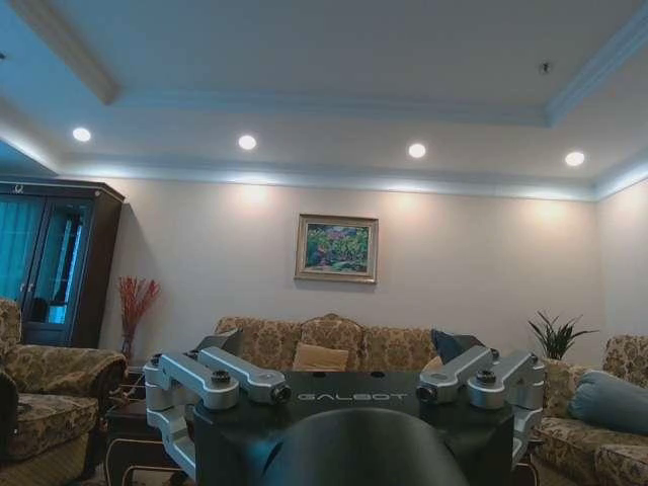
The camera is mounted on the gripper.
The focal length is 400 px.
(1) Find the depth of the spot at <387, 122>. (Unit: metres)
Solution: 3.15 meters
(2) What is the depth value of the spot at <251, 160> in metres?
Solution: 4.02 meters
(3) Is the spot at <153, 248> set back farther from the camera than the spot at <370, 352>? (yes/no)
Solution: yes
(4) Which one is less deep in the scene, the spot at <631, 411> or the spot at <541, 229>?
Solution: the spot at <631, 411>
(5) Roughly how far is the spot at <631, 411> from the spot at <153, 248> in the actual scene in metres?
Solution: 3.78 meters
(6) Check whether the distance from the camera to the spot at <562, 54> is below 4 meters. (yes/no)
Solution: yes
